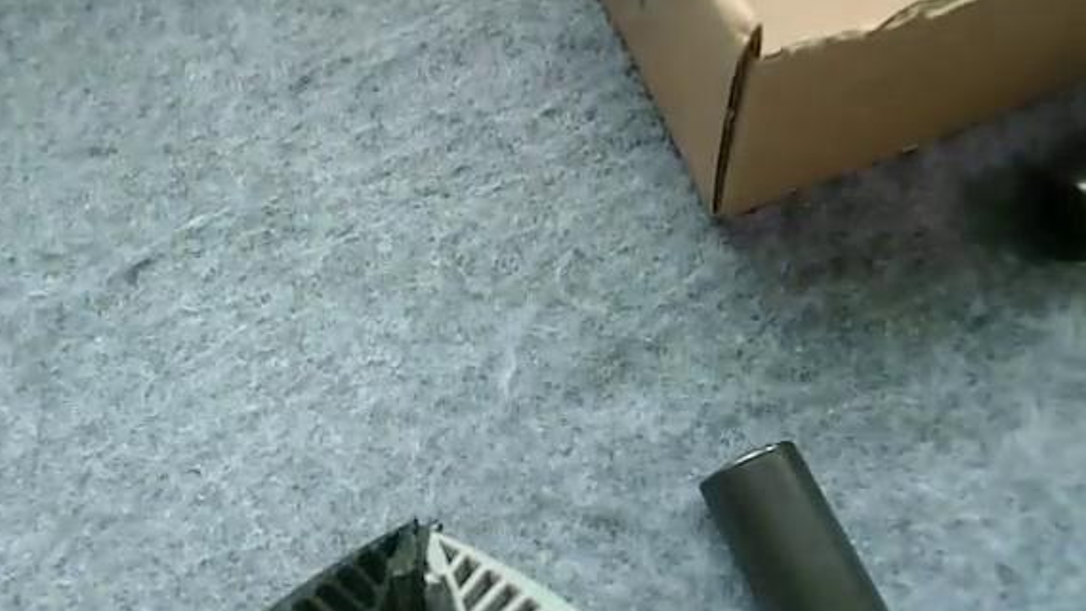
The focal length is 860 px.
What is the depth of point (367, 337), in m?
0.179
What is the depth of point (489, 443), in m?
0.167
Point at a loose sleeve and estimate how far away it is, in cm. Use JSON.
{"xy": [798, 550], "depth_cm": 13.7}
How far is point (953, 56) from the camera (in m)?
0.137
